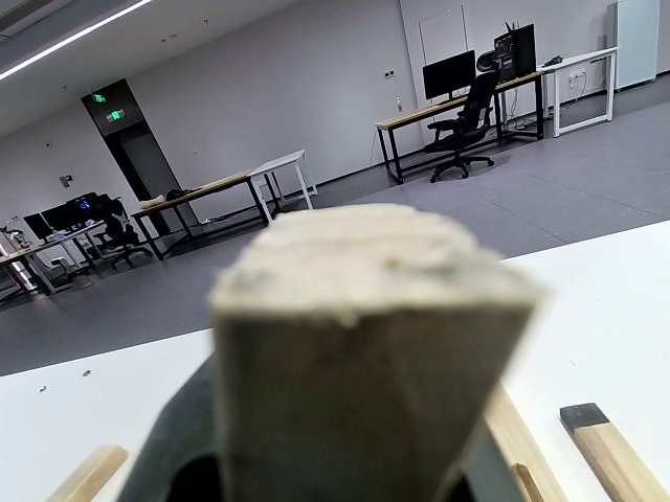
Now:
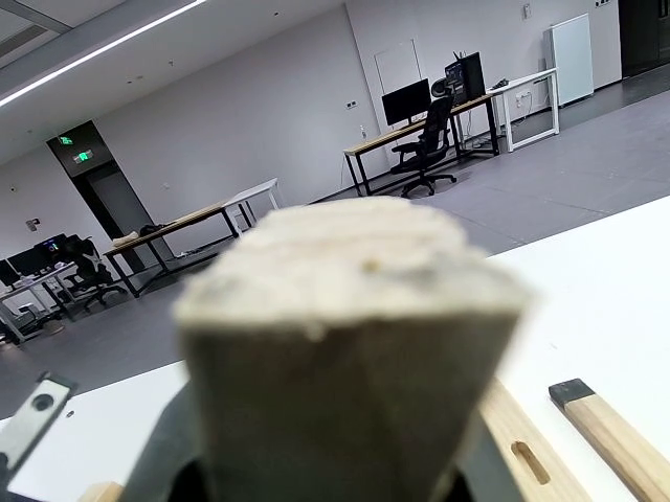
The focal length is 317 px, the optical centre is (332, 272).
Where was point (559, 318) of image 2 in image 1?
[583, 333]
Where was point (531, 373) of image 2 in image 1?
[543, 391]
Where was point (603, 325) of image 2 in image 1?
[631, 346]
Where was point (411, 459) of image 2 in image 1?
on the gripper
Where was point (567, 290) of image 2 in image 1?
[597, 302]
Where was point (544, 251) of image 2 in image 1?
[577, 255]
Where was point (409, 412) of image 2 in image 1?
on the gripper
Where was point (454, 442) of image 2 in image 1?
on the gripper
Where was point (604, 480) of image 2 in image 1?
out of view
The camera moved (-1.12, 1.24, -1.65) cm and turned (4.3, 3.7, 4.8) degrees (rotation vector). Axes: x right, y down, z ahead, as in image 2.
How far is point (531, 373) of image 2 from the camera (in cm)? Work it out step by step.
In image 1: (543, 391)
Lens distortion: small
Corrected for the turn = (543, 391) rotated by (-4.3, -3.7, -4.8) degrees = (530, 396)
Shift in y = 396 − 373 = 23 px
Pixels from centre = 396 − 272 = 124 px
Depth = (focal length × move down − pixels from centre × move ahead) / shift = (317 × 1.24 − 124 × (-1.65)) / 23 = (393.08 − (-204.6)) / 23 = 597.68 / 23 = 26.0 cm
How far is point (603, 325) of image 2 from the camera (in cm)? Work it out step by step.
In image 1: (631, 346)
Lens distortion: small
Corrected for the turn = (631, 346) rotated by (-4.3, -3.7, -4.8) degrees = (605, 343)
Shift in y = 343 − 325 = 18 px
Pixels from centre = 343 − 272 = 71 px
Depth = (focal length × move down − pixels from centre × move ahead) / shift = (317 × 1.24 − 71 × (-1.65)) / 18 = (393.08 − (-117.15)) / 18 = 510.23 / 18 = 28.3 cm
